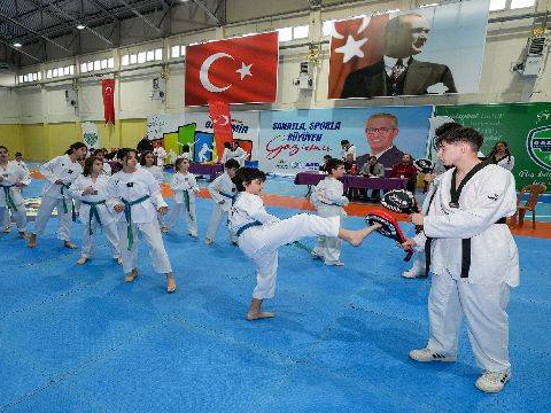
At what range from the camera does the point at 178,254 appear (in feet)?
20.0

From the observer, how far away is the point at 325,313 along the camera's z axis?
4146mm

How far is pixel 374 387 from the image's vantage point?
9.66 feet

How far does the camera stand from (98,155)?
528cm

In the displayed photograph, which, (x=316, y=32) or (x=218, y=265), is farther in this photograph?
(x=316, y=32)

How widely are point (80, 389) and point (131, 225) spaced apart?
7.65 feet

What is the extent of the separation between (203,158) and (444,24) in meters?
12.1

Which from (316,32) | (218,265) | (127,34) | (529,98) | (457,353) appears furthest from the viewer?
(127,34)

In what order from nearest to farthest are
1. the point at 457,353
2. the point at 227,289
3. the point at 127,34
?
the point at 457,353 < the point at 227,289 < the point at 127,34

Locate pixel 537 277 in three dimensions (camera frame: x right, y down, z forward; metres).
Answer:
(3.82, 1.04, 5.63)

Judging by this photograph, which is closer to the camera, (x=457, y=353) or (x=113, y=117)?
(x=457, y=353)

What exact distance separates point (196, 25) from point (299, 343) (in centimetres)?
1919

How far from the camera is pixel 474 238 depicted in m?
2.81

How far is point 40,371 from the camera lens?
279cm

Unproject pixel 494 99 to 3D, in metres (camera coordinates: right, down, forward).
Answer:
(7.72, -3.83, 13.50)

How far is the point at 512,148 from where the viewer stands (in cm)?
1352

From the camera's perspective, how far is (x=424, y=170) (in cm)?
571

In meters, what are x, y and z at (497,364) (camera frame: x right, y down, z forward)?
(1.71, 1.23, 2.94)

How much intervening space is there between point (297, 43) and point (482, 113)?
806 cm

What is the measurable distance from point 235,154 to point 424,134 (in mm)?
7279

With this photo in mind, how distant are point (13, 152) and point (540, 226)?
1301 inches

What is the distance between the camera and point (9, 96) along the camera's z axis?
87.3 ft

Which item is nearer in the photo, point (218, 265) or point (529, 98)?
point (218, 265)
